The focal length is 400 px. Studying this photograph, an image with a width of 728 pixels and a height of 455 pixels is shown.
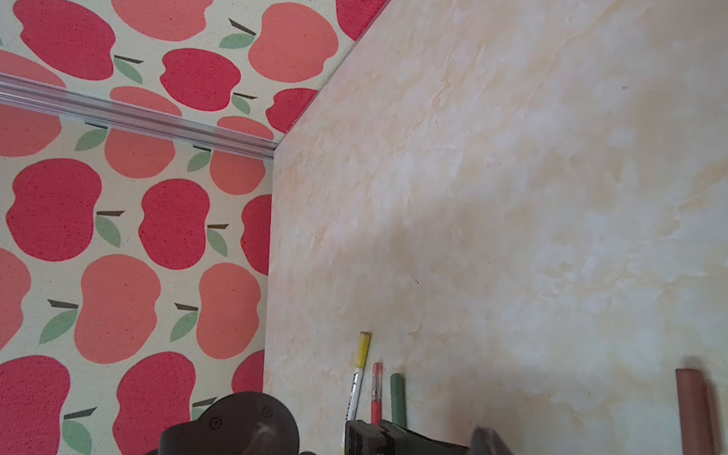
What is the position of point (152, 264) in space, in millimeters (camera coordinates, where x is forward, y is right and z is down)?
(819, -423, 69)

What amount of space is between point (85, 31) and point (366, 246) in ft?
1.86

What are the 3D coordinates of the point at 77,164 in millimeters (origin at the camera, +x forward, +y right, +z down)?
(795, -557, -115)

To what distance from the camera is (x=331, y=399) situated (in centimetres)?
55.5

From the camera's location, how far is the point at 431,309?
0.39m

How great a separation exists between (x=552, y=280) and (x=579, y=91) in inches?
5.00

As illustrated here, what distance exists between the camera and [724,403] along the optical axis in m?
0.20

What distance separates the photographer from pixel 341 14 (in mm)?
618

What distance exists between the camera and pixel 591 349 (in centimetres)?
25.5

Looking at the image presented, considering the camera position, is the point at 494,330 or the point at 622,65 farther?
the point at 494,330

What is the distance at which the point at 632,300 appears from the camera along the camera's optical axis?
236mm

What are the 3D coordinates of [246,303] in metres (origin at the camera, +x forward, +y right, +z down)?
(0.894, -0.257, 0.155)

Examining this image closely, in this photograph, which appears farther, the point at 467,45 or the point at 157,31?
the point at 157,31

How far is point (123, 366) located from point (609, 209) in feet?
2.69

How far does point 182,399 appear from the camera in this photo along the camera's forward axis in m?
0.79

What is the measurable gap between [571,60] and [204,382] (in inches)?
32.09

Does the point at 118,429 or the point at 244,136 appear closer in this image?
the point at 118,429

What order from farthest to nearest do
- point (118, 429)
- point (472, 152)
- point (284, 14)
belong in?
point (118, 429) → point (284, 14) → point (472, 152)

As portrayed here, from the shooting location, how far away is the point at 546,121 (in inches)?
11.90

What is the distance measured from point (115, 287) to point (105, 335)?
8.3cm

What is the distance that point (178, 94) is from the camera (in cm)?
81.0

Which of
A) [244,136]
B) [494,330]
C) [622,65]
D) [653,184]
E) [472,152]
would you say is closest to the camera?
[653,184]

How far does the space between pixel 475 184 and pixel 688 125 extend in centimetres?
16.4
